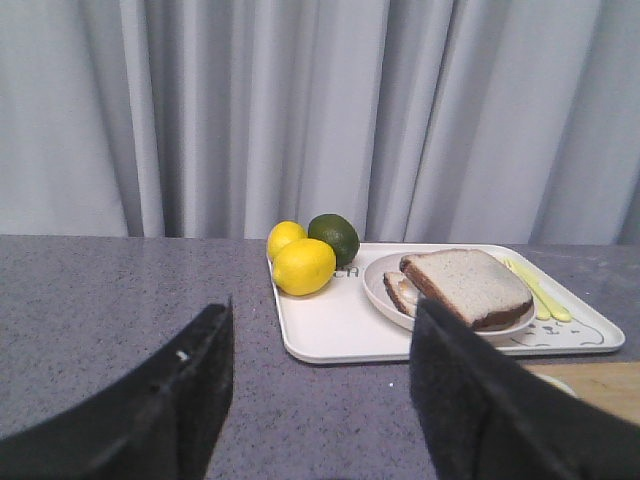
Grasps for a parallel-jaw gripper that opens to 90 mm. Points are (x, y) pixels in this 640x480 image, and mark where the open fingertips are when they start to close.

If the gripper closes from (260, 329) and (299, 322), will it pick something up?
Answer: Yes

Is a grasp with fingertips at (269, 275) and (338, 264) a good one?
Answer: Yes

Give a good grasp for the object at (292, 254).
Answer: [[268, 273], [339, 266]]

